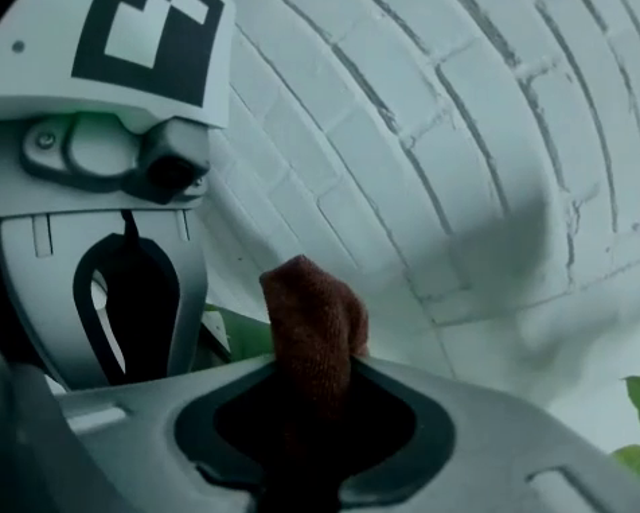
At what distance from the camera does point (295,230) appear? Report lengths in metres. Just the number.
0.314

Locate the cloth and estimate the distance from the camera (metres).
(315,317), 0.092 m

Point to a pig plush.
No pig plush in view.

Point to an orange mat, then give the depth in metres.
Orange mat not found.

